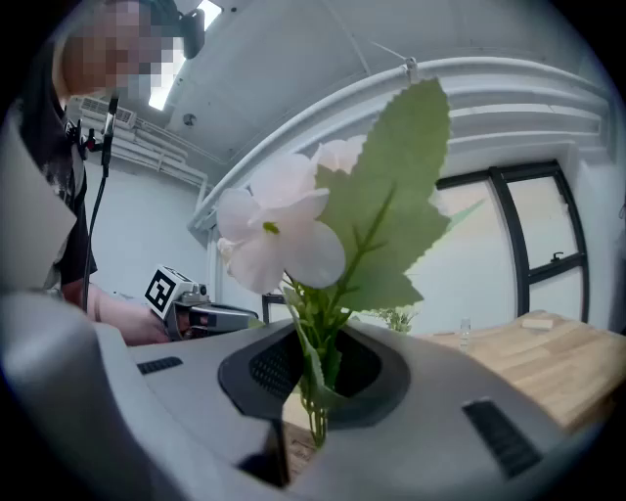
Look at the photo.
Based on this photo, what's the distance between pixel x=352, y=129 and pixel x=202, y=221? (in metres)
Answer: Close to 2.27 metres.
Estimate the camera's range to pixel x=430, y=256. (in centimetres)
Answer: It's roughly 97 centimetres from the lens.
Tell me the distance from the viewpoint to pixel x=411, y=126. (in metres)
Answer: Roughly 0.06 metres from the viewpoint.
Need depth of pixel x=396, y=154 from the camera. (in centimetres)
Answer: It's 6 centimetres away.
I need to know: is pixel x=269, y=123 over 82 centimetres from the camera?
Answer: yes
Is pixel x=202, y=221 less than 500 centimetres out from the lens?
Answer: yes
